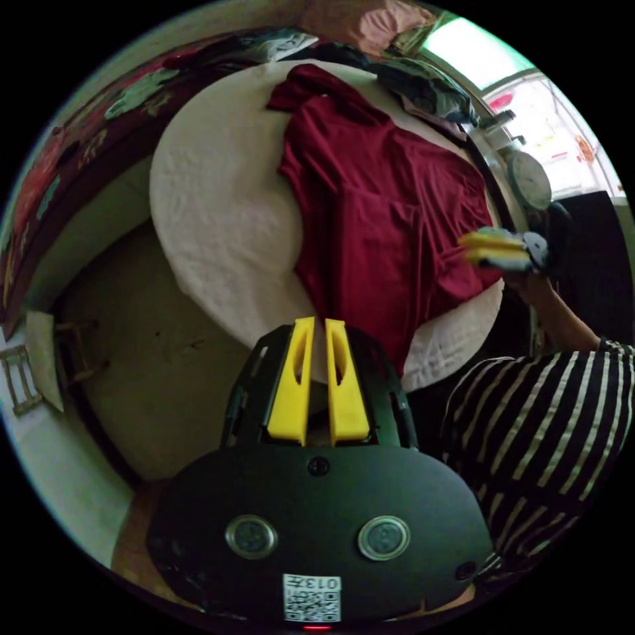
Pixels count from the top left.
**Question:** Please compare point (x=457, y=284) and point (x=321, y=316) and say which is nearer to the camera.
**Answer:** Point (x=321, y=316).

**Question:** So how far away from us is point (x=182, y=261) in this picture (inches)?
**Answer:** 7.7 inches.

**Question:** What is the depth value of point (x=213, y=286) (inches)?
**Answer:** 8.3 inches.

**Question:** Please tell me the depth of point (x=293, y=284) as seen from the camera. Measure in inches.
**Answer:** 9.4 inches.

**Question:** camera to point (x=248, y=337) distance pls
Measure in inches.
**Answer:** 8.9 inches.

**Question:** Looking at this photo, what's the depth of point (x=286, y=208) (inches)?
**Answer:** 9.0 inches.

